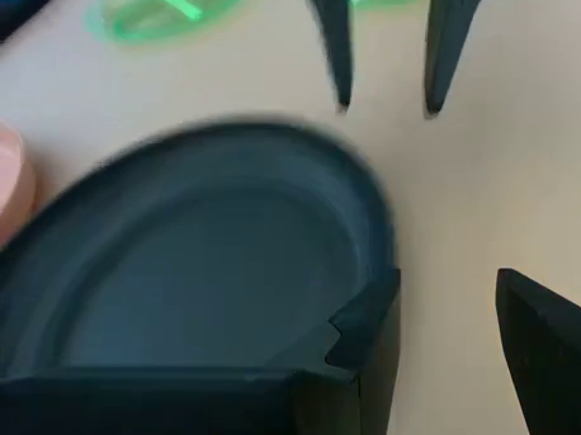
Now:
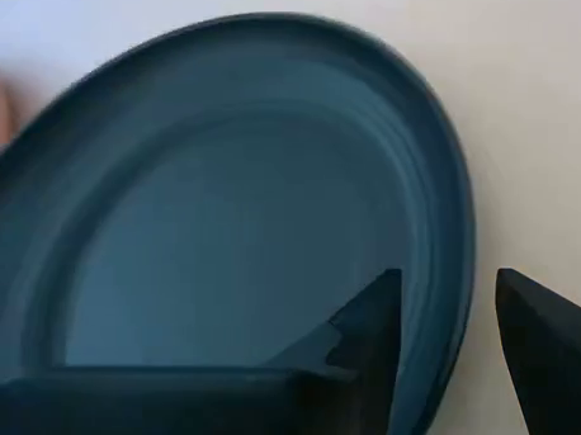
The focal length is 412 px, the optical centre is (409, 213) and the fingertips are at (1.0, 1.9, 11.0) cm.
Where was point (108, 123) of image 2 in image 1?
[127, 190]
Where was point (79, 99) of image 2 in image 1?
[104, 175]
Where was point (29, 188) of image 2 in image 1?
[57, 237]
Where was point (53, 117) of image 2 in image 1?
[81, 187]
